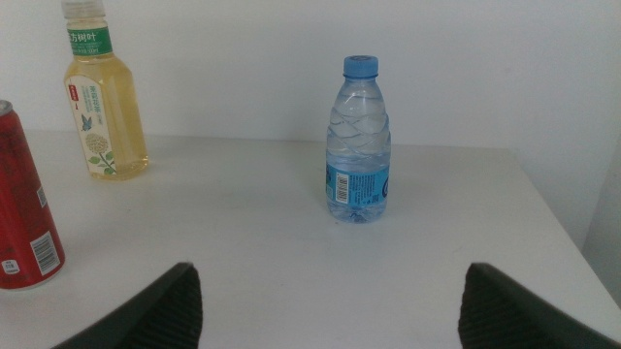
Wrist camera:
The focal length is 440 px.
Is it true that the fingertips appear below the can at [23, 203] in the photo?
yes
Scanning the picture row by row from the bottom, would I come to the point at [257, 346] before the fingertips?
yes
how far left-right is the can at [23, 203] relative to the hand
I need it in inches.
9.0 in left
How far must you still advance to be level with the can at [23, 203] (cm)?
21.0 cm
